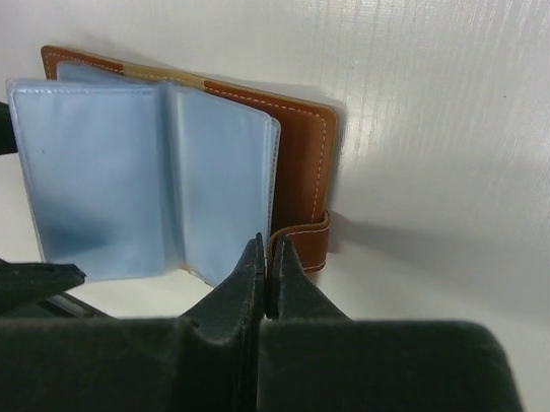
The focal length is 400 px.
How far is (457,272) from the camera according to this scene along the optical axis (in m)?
0.142

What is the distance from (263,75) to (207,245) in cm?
7.9

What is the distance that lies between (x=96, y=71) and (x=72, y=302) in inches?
7.69

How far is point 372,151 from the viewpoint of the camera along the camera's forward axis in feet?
0.460

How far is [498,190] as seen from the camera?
0.125 metres

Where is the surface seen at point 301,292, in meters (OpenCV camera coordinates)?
(0.006, 0.020, 0.095)

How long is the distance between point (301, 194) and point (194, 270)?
72 millimetres

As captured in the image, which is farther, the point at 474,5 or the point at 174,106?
the point at 174,106

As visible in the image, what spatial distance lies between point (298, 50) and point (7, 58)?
182mm

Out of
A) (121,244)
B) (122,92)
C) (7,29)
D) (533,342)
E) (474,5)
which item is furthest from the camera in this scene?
(7,29)

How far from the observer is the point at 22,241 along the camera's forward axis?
30.2 centimetres

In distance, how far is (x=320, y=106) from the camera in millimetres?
140

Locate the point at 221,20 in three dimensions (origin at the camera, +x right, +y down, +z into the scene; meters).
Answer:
(-0.020, -0.070, 0.150)

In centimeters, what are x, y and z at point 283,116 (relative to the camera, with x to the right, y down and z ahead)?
(0.3, -3.4, 14.8)

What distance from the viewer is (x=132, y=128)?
0.166 m

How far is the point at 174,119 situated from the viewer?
0.550ft

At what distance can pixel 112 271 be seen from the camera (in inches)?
7.54

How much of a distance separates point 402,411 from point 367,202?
0.123 m

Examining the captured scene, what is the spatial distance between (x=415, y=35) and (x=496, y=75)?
1.06 inches

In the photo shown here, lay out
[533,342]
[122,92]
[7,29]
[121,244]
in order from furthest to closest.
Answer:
[7,29] > [121,244] > [122,92] > [533,342]

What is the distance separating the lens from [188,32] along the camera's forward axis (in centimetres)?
16.0

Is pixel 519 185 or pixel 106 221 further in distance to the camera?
pixel 106 221
